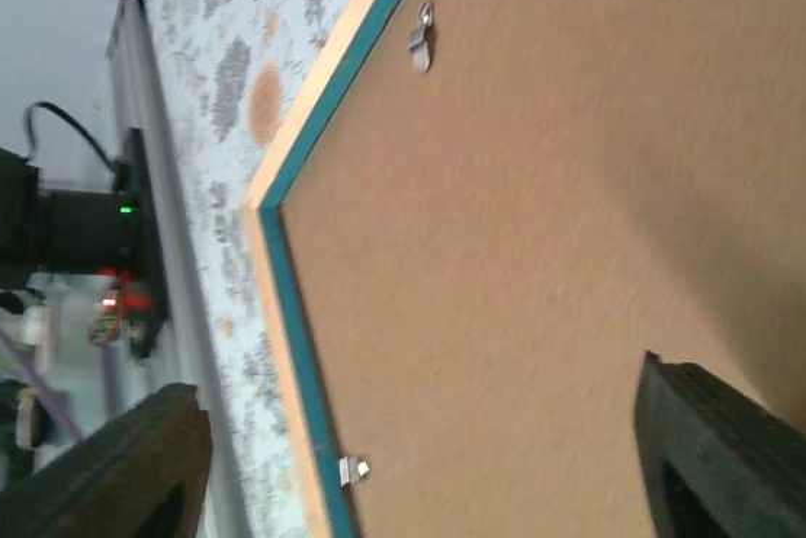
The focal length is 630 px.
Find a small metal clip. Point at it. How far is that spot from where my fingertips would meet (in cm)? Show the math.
Where the fingertips would meet: pixel (422, 416), depth ≈ 9.5 cm
Small metal clip: pixel (417, 44), depth ≈ 19.8 cm
Ahead = object depth - fingertip depth = 19.8 - 9.5 = 10.3 cm
Right of the fingertips ≈ 0.1 cm
Down from the fingertips ≈ -8.2 cm
Total distance = √(ahead² + right² + down²) = √(10.3² + 0.1² + (-8.2)²) = 13.2 cm
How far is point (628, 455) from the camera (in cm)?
12.4
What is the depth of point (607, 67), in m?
0.140
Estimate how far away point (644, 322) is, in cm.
12.5
